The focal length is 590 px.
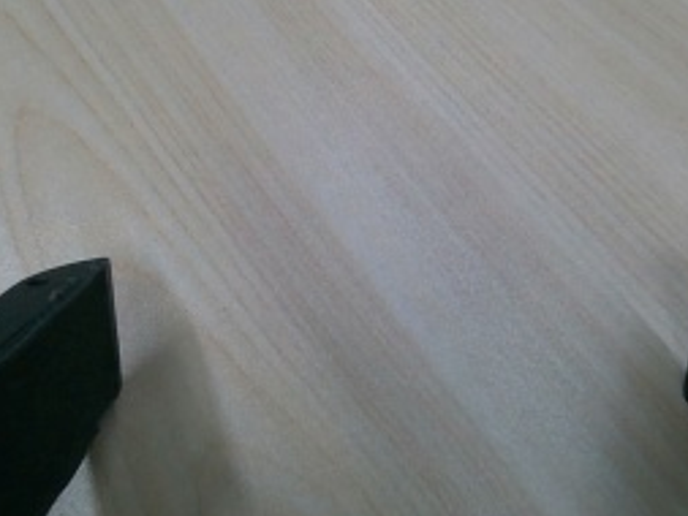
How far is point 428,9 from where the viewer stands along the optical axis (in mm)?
134

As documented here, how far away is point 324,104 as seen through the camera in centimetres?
12.3

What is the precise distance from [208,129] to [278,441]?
6.3cm

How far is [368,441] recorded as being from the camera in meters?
0.094

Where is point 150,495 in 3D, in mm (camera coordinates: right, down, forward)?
(-29, 36, 91)

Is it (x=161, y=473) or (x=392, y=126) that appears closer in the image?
(x=161, y=473)

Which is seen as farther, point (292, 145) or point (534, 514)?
point (292, 145)

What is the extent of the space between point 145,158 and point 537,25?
9.1cm

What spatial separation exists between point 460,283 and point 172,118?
67mm

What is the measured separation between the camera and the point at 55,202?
0.370ft

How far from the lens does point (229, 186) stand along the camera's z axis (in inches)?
4.50

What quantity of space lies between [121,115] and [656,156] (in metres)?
0.109

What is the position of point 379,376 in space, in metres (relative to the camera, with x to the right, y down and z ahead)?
(0.006, 0.019, 0.099)

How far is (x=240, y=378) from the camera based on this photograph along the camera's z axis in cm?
9.8

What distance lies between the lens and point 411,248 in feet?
0.356

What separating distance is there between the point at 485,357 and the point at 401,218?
0.030 m

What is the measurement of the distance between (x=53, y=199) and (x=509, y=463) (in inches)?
3.73

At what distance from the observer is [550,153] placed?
0.117m

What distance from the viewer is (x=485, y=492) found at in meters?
0.091

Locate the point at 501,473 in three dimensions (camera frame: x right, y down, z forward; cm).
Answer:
(2.4, 3.3, 9.2)
